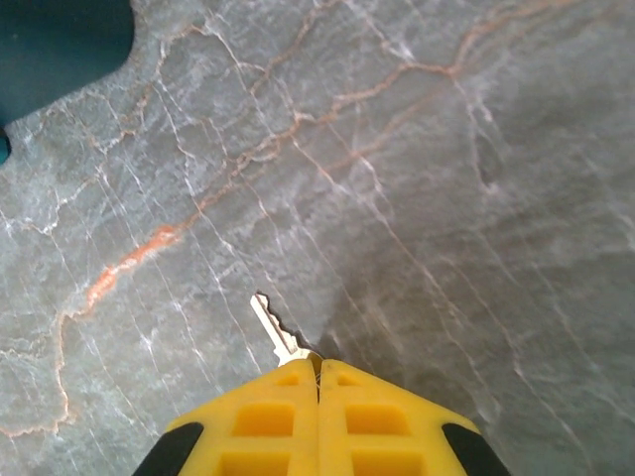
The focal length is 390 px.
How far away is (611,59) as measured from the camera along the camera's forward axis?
6.1 cm

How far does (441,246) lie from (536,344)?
0.084ft

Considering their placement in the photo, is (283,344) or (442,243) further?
(283,344)

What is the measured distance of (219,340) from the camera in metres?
0.11

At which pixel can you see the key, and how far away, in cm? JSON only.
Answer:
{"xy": [276, 327], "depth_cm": 10.0}

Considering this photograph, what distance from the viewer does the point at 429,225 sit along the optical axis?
0.08m

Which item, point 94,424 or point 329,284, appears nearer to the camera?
point 329,284

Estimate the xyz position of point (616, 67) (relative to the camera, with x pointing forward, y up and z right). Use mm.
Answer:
(61, 26, 47)

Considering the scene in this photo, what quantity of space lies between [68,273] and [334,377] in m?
0.11

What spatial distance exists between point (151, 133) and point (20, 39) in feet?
0.11

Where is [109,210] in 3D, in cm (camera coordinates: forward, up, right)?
(12.1, 0.8, -6.6)

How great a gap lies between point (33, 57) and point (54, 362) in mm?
116

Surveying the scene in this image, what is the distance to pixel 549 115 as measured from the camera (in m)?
0.07

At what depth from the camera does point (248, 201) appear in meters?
0.10

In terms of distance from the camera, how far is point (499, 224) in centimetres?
7.3

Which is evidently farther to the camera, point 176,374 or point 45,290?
point 45,290

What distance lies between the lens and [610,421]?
0.07 metres

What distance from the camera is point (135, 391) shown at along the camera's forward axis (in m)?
0.13
